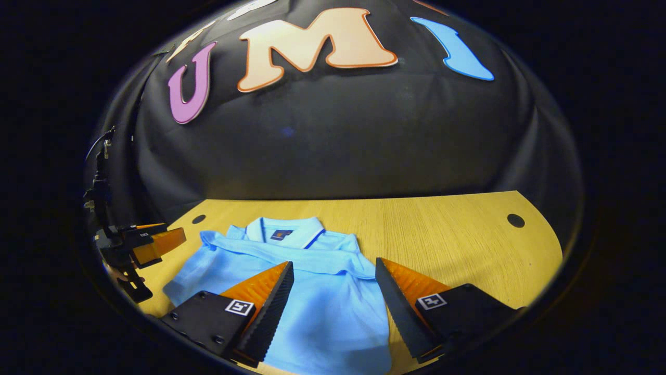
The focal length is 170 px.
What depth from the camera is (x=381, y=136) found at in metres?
0.315

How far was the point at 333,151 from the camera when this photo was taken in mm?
347

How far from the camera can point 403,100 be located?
0.869 feet

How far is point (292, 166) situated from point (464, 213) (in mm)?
414

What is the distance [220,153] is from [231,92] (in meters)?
0.194

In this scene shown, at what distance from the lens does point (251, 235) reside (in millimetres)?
306

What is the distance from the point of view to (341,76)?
10.07 inches

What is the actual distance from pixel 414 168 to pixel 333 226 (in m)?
0.230

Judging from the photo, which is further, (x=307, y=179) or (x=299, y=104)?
(x=307, y=179)

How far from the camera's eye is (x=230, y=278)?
0.200m

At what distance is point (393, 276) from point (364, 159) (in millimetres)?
287

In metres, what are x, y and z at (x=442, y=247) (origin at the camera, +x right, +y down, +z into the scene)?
(0.179, 0.103, 0.216)

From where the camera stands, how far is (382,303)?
0.151m

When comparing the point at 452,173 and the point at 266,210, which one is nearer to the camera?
the point at 452,173

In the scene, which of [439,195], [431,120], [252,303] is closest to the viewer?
[252,303]

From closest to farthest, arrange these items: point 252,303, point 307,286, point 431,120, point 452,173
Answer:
point 252,303 < point 307,286 < point 431,120 < point 452,173

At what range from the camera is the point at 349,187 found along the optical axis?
392mm

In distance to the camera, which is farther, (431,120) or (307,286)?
(431,120)

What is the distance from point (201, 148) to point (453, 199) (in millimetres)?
717

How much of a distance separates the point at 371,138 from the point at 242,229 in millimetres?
364

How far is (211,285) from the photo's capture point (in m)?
0.175

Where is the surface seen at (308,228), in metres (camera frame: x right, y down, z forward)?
(-0.049, 0.080, 0.315)

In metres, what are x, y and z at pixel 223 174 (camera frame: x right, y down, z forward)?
(-0.327, -0.061, 0.411)
